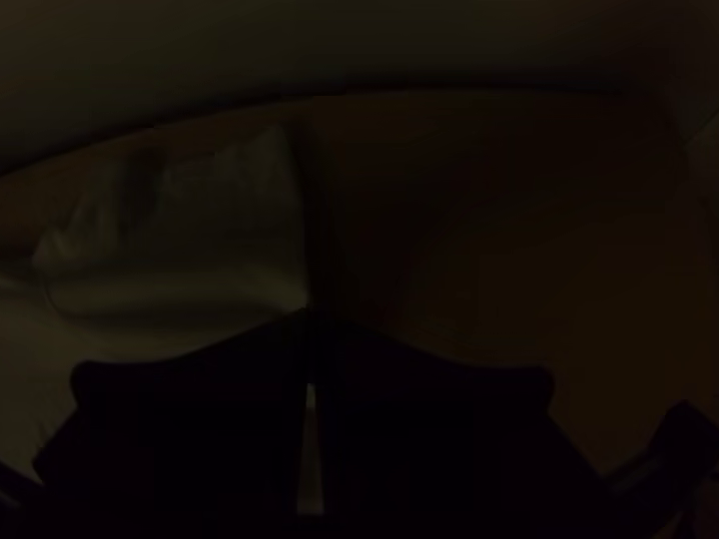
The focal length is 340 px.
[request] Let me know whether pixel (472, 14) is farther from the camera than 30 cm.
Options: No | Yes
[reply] No
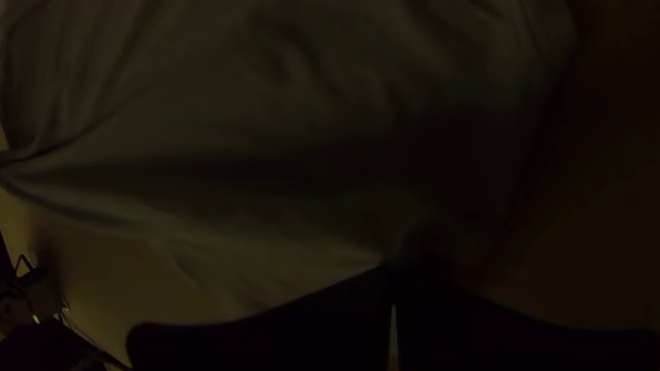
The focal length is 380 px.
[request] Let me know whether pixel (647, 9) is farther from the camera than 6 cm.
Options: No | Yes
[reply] Yes
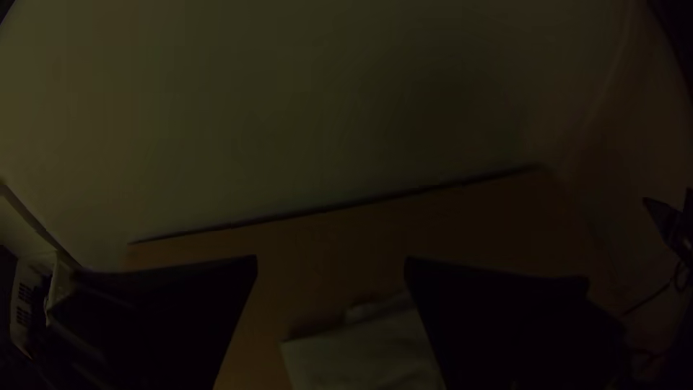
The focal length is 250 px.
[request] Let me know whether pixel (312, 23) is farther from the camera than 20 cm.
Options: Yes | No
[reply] Yes
